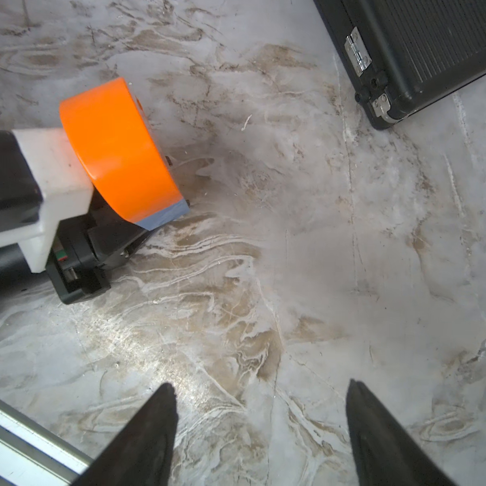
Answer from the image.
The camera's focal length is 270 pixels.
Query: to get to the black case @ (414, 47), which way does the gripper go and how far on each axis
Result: right by 4.9 inches, then up by 4.8 inches, then forward by 8.3 inches
